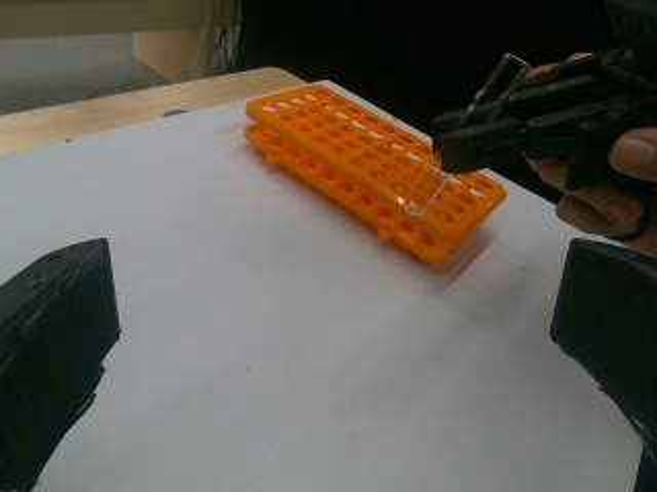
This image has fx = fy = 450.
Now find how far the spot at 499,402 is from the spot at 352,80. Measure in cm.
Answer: 115.0 cm
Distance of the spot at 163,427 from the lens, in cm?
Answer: 23.0 cm
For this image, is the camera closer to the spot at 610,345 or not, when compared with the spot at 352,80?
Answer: yes
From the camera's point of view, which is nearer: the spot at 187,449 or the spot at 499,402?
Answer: the spot at 187,449
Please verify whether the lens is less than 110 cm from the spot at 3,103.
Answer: no
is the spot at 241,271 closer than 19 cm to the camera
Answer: no
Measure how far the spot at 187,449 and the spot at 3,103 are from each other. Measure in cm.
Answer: 182.7 cm
